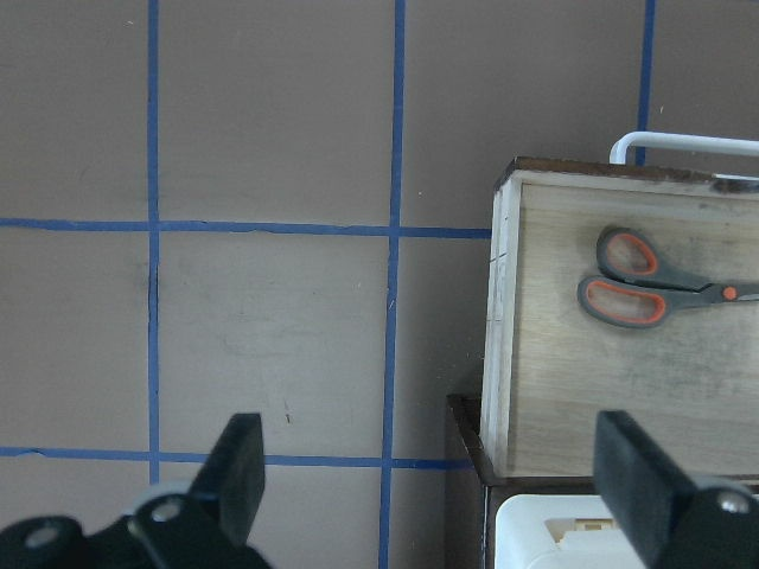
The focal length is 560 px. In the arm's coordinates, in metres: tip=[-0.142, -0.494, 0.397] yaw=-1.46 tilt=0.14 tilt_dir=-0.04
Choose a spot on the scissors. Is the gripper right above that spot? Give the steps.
Scissors: at (642, 289)
Spot straight below the gripper: (402, 295)
Gap right in the image ≈ 0.186 m
Gap up in the image ≈ 0.013 m
Image right, in the arm's axes = (cos(yaw), sin(yaw)) = (cos(-1.46), sin(-1.46)) = (0.111, -0.994)
Image up, in the arm's axes = (-sin(yaw), cos(yaw)) = (0.994, 0.111)
Move = gap right · image right + gap up · image up = 0.186 · (0.111, -0.994) + 0.013 · (0.994, 0.111) = (0.034, -0.183) m
Goal = tip + move = (-0.142, -0.494) + (0.034, -0.183) = (-0.108, -0.677) m
Distance to move = √(0.034² + (-0.183)²) = 0.186 m
Lined up (within 0.02 m)? 0.186 ≥ 0.02, so no
